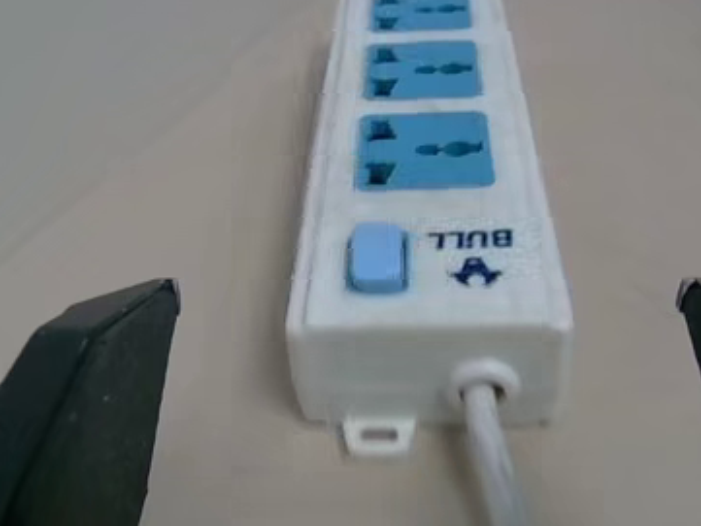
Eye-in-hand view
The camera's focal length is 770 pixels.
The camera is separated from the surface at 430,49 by 8.9 inches.
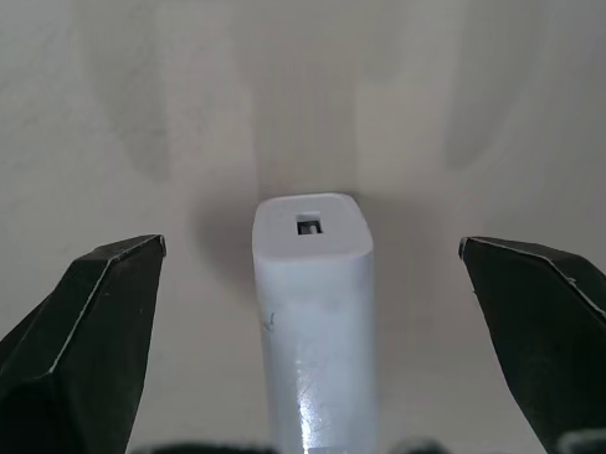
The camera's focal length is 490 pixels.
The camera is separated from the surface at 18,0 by 3.9 inches.
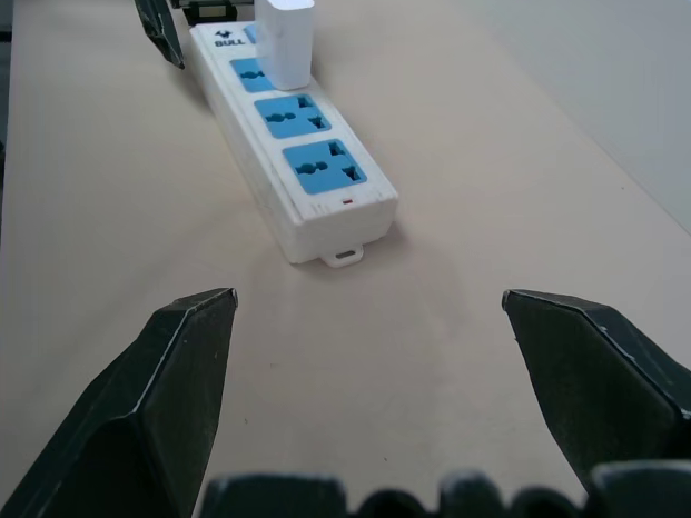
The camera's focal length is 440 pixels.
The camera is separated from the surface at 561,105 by 14.3 inches.
